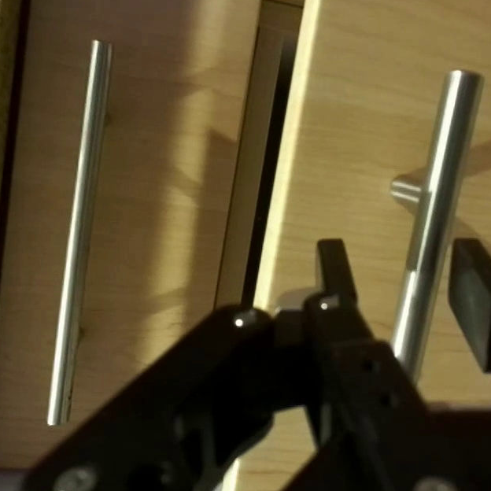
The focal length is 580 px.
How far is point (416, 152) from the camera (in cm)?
20.4
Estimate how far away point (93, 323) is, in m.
0.342
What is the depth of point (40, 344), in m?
0.338
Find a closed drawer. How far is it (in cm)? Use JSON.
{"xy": [167, 167], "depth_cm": 33.6}
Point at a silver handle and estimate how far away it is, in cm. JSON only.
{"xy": [436, 201], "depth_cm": 18.4}
